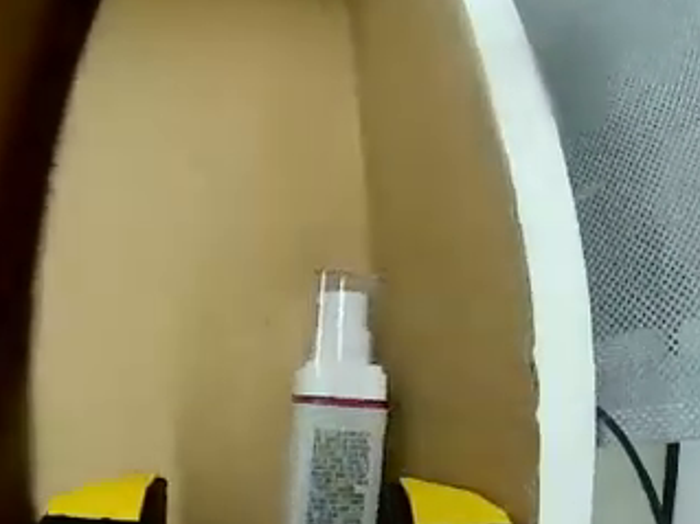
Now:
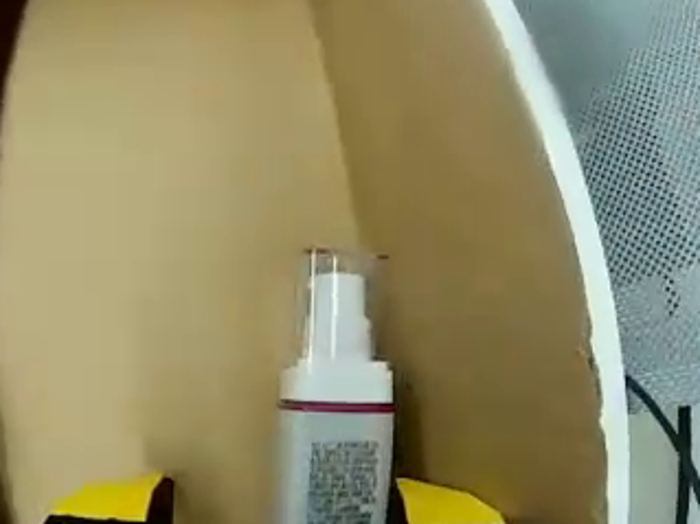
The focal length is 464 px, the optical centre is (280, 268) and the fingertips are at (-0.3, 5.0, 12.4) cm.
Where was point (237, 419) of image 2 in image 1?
[256, 407]
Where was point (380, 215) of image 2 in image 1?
[389, 240]
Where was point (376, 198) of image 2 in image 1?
[387, 225]
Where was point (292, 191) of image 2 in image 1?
[316, 215]
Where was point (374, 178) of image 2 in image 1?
[387, 209]
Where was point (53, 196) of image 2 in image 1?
[110, 195]
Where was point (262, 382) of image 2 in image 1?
[279, 377]
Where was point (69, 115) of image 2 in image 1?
[129, 125]
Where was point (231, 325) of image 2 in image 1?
[256, 325]
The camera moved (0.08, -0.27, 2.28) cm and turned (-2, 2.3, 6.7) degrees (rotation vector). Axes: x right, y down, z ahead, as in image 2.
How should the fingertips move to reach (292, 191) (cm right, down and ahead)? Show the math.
Match in image 1: (316, 215)
Lens distortion: small
Corrected for the turn = (316, 215) rotated by (2, -2.3, -6.7) degrees = (290, 196)
Disparity in y = 196 − 191 = 5 px, too small to triangulate
Estimated depth ≈ 15.1 cm
Right of the camera = (x − centre x) × depth ÷ focal length = (292 − 280) × 15.1 ÷ 464 = 0.4 cm
Down from the camera = (y − centre y) × depth ÷ focal length = (191 − 268) × 15.1 ÷ 464 = -2.5 cm
Offset = (right, down, depth) − fingertips = (0.4, -2.5, 15.1) − (-0.3, 5.0, 12.4) = (0.7, -7.5, 2.7) cm
Between the fingers? no
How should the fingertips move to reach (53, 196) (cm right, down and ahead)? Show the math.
Match in image 1: (110, 195)
Lens distortion: too large to triangulate
Estimated depth ≈ 13.9 cm
Right of the camera ≈ -7.5 cm
Down from the camera ≈ -2.4 cm
Offset = (right, down, depth) − fingertips = (-7.5, -2.4, 13.9) − (-0.3, 5.0, 12.4) = (-7.2, -7.4, 1.5) cm
Between the fingers? no
